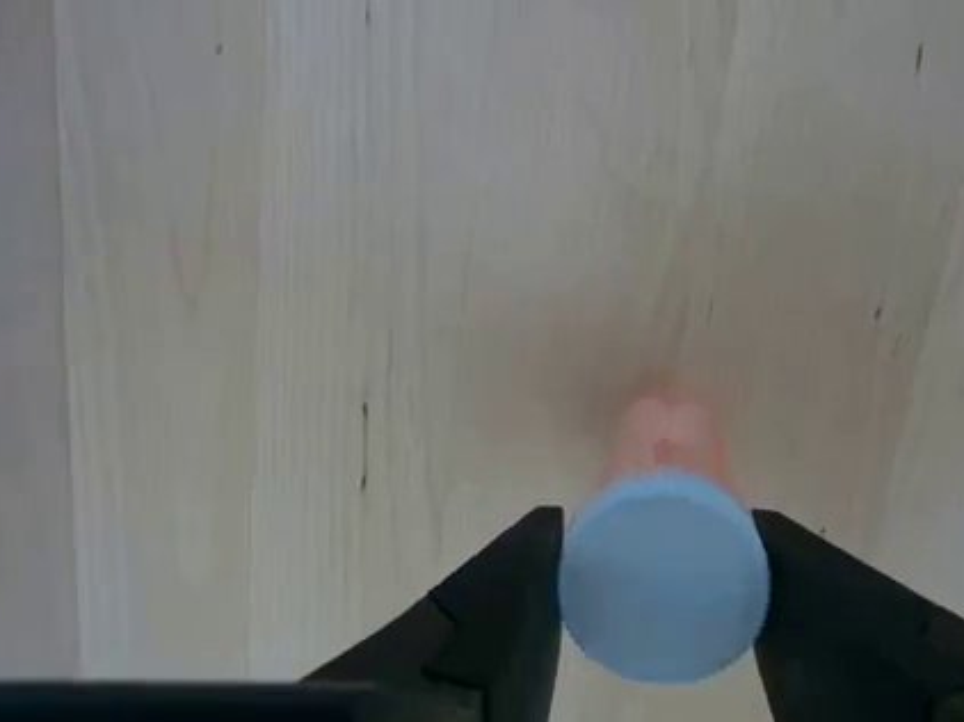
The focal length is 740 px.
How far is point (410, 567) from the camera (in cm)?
17.4
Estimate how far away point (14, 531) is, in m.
0.187
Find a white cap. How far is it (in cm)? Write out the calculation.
Position in the image: (665, 574)
Edge pixels: (664, 471), (664, 682)
Apparent span = 682 - 471 = 211 px
True span ≈ 2.6 cm
Distance from the camera = focal length * true span / apparent span = 740 * 2.6 / 211 = 9.1 cm
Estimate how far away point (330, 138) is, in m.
0.153
